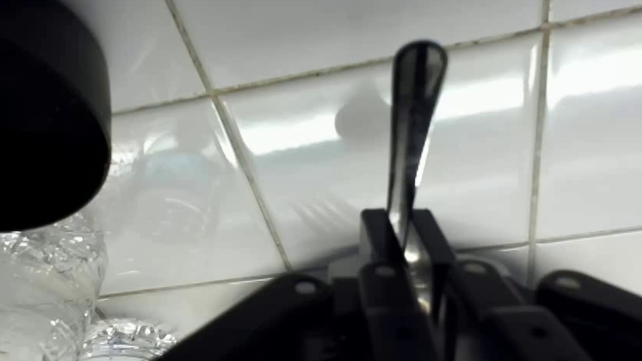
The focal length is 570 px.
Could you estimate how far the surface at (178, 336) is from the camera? ~31.6 cm
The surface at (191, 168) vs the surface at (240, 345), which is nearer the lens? The surface at (240, 345)
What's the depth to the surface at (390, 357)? ~9.2 cm
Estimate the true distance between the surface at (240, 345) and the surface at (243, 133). ~11.9 cm
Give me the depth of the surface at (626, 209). ~24.1 cm
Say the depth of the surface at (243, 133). ~20.9 cm
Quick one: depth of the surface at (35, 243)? ~21.8 cm
